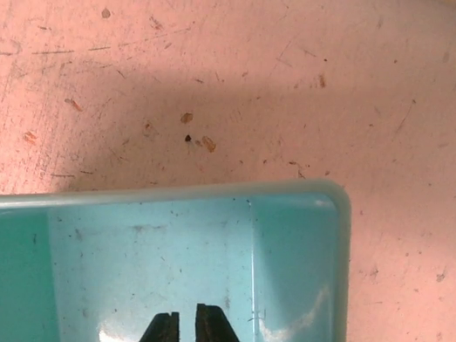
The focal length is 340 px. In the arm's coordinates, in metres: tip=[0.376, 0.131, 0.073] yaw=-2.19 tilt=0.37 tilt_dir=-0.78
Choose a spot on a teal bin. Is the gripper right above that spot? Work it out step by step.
Teal bin: pixel (38, 290)
Where the gripper would land: (182, 324)
Error right in the image ≈ -0.059 m
Error up in the image ≈ -0.005 m, after correcting for the viewing angle (in raw pixels, the point is above the landing spot)
Image right, in the arm's axes = (cos(yaw), sin(yaw)) = (cos(-2.19), sin(-2.19)) = (-0.580, -0.814)
Image up, in the arm's axes = (-sin(yaw), cos(yaw)) = (0.814, -0.580)
Move = error right · image right + error up · image up = -0.059 · (-0.580, -0.814) + (-0.005) · (0.814, -0.580) = (0.030, 0.051) m
New position = tip + move = (0.376, 0.131) + (0.030, 0.051) = (0.406, 0.182) m
Distance to move = √(0.030² + 0.051²) = 0.059 m
Lined up (within 0.02 m)? 0.059 ≥ 0.02, so no
